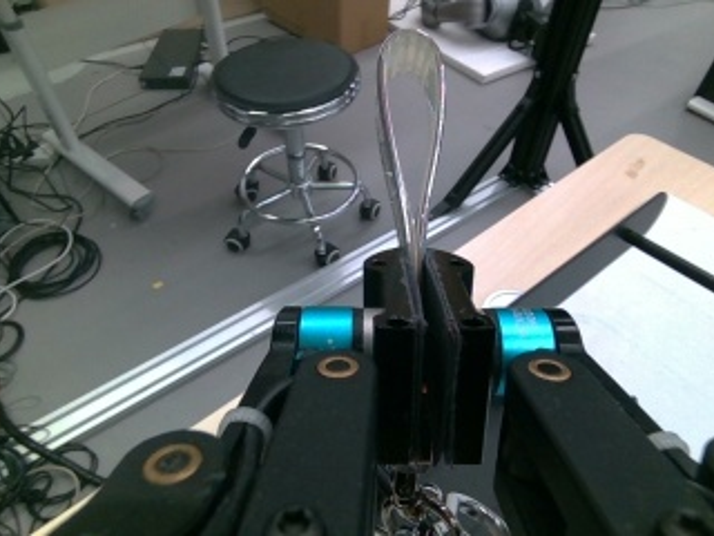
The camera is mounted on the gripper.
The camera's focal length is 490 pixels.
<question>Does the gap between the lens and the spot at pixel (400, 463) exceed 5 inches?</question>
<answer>No.</answer>
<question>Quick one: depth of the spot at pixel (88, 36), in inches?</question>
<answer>65 inches.</answer>
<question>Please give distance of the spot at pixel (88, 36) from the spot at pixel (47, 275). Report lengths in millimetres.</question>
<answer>911 millimetres.</answer>
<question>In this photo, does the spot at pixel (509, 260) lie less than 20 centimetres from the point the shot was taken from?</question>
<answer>No.</answer>
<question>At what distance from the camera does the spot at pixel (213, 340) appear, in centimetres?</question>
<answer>110 centimetres.</answer>
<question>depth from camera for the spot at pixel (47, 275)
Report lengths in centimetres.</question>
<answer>122 centimetres.</answer>
